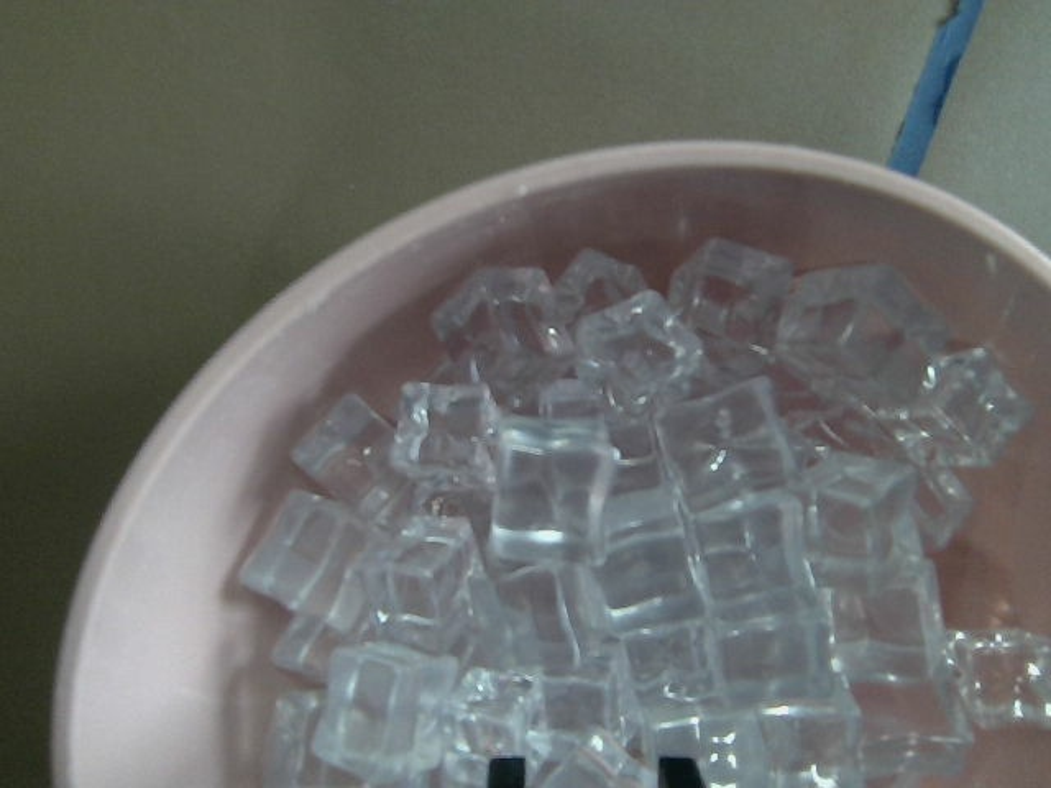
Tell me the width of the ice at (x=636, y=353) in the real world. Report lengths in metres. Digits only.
0.024
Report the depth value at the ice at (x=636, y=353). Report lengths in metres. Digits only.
0.154
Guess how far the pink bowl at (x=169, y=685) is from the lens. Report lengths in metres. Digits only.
0.143
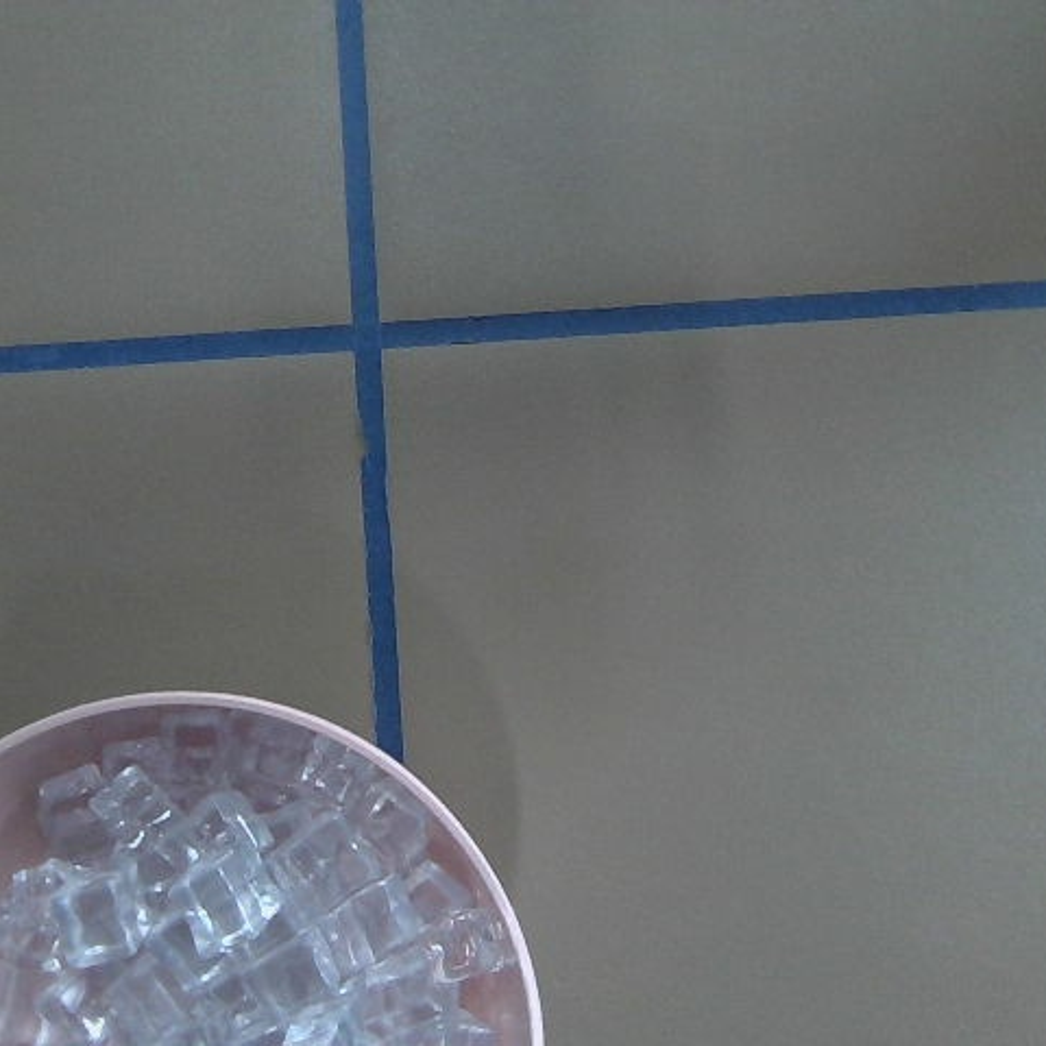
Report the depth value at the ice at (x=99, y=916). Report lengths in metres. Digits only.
0.306
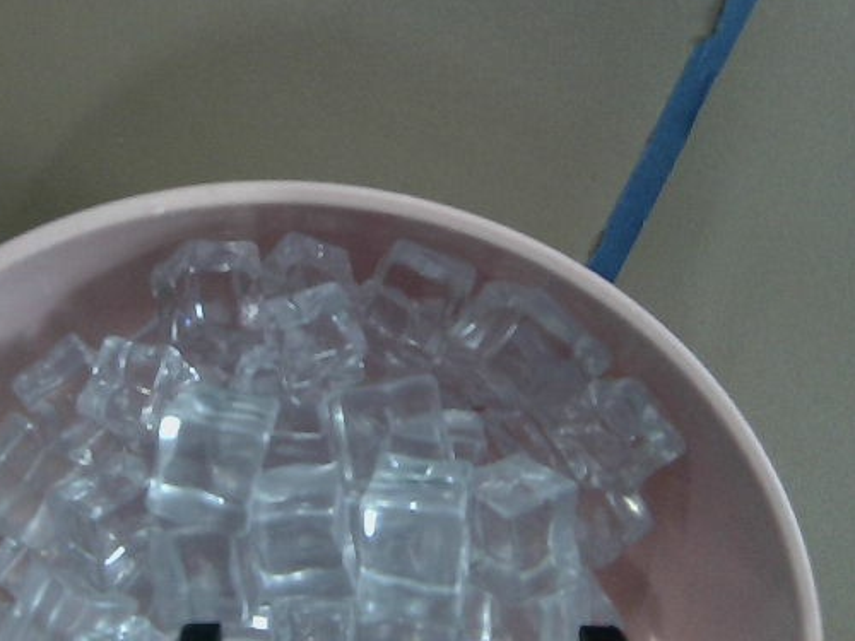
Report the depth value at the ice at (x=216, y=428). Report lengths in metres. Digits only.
0.171
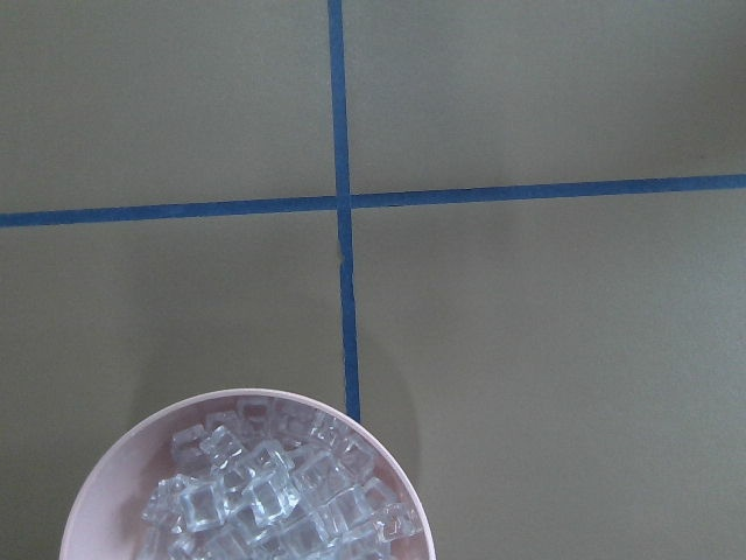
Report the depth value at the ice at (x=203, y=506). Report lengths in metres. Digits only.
0.320
